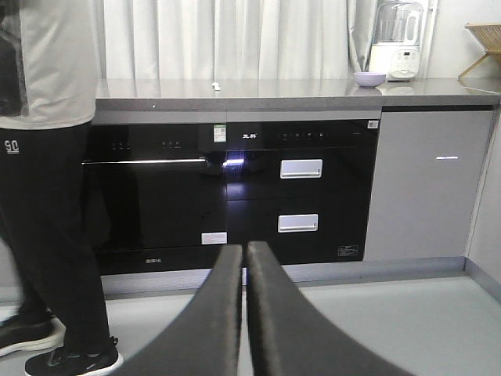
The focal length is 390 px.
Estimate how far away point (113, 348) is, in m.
1.23
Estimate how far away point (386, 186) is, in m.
1.58
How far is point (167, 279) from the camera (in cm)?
161.4
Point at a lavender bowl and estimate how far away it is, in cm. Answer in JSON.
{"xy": [369, 78], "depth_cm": 160.1}
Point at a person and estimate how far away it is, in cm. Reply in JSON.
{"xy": [47, 157], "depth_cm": 93.2}
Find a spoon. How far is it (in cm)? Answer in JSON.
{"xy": [217, 85], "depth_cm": 166.6}
